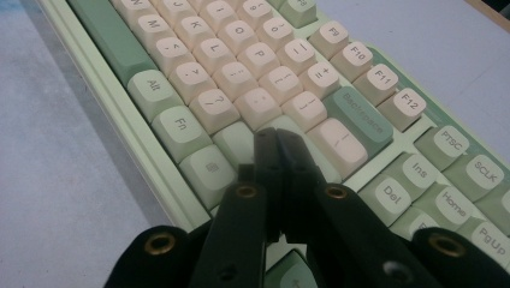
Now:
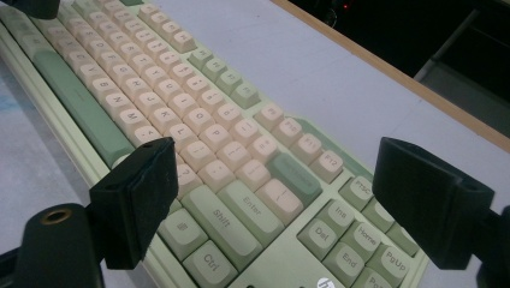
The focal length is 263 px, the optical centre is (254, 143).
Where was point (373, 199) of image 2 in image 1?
[463, 158]
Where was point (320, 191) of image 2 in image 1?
[390, 140]
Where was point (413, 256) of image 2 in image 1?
out of view
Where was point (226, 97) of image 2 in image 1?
[274, 11]
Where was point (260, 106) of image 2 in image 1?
[318, 25]
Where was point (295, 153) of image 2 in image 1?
[359, 88]
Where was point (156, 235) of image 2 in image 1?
[180, 175]
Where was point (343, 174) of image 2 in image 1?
[421, 122]
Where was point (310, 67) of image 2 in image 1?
out of view
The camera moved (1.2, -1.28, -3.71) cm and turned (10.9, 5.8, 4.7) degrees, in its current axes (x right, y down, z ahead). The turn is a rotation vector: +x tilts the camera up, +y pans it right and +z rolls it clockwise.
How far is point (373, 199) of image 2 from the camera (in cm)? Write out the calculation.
In image 1: (463, 158)
Lens distortion: small
Without the rotation = (463, 158) rotated by (-10.9, -5.8, -4.7) degrees = (429, 191)
Shift in x = 429 − 373 = 56 px
Pixels from centre = 429 − 254 = 175 px
Depth = (focal length × move right − pixels from centre × move ahead) ÷ shift = (263 × 1.2 − 175 × (-3.71)) ÷ 56 = (315.6 − (-649.25)) ÷ 56 = 964.85 ÷ 56 = 17.2 cm
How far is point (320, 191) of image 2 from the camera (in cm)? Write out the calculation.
In image 1: (390, 140)
Lens distortion: small
Without the rotation = (390, 140) rotated by (-10.9, -5.8, -4.7) degrees = (361, 180)
Shift in x = 361 − 320 = 41 px
Pixels from centre = 361 − 254 = 107 px
Depth = (focal length × move right − pixels from centre × move ahead) ÷ shift = (263 × 1.2 − 107 × (-3.71)) ÷ 41 = (315.6 − (-396.97)) ÷ 41 = 712.57 ÷ 41 = 17.4 cm
